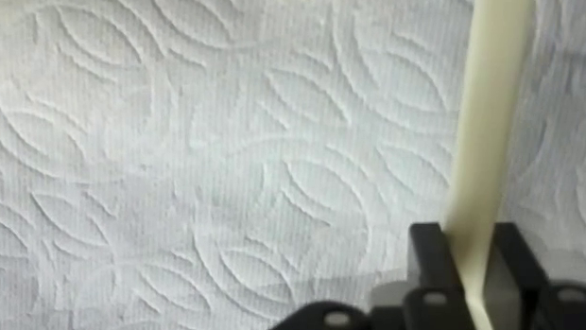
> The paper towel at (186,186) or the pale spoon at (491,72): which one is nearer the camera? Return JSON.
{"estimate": "pale spoon"}
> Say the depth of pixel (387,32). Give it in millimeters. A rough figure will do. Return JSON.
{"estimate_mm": 184}
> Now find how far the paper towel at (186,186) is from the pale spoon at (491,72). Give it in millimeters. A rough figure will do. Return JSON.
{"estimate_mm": 100}
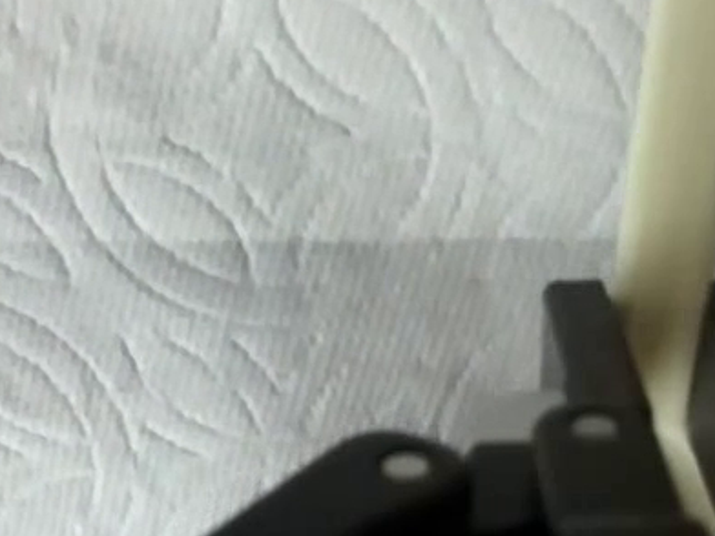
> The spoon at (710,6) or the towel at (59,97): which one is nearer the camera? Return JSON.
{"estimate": "spoon"}
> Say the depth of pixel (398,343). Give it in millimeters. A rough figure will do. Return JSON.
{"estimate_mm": 197}
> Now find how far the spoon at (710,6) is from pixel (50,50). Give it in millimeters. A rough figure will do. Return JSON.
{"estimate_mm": 88}
